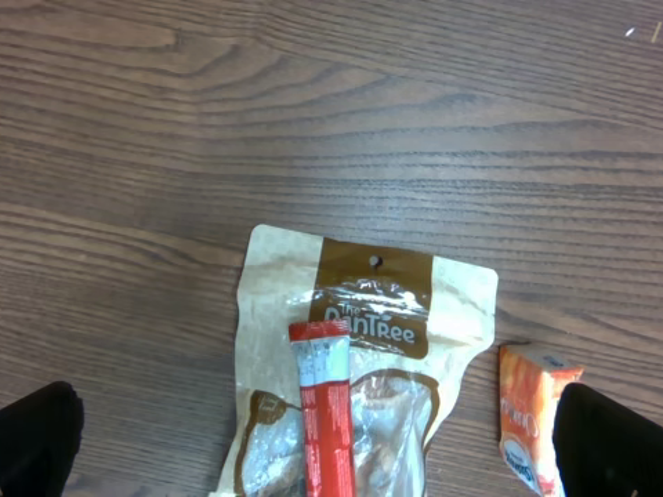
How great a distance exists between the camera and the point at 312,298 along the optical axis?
259 millimetres

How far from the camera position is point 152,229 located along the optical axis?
0.272 m

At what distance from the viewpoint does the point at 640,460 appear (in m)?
0.068

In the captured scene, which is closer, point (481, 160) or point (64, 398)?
point (64, 398)

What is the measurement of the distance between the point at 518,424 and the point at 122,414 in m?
0.241

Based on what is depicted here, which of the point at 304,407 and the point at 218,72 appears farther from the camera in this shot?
the point at 218,72

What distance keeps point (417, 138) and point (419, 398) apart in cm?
15.6

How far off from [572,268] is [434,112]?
5.20 inches

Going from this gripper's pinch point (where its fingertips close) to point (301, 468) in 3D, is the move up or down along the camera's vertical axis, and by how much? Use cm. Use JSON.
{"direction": "down", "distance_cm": 9.5}

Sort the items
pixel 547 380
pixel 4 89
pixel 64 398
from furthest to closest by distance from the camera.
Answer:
pixel 4 89 > pixel 547 380 > pixel 64 398

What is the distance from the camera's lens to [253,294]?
260mm

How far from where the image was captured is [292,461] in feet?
0.859

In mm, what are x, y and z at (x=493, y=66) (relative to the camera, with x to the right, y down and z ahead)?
(100, -112, 280)

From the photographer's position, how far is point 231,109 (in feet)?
0.889

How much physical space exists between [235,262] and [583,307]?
0.731 feet

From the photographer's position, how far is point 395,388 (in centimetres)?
26.0

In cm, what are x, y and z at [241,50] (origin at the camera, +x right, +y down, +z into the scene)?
(-5.5, -12.0, 26.9)

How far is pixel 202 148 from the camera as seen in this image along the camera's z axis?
27.1 cm

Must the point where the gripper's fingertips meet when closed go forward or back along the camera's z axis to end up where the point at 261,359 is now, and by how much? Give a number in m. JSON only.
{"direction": "forward", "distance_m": 0.169}

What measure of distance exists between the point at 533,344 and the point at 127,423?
0.263 metres

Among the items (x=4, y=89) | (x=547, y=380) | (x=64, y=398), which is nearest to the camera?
(x=64, y=398)

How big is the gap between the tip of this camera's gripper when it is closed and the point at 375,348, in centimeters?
16.5

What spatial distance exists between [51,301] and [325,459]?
19.2 cm

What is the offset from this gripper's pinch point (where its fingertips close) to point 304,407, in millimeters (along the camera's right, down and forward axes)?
(-10, 54, 150)

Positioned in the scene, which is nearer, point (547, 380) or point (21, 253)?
point (547, 380)

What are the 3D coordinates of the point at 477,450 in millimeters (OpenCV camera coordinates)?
(94, 131, 293)

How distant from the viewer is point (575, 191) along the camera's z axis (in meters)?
0.287
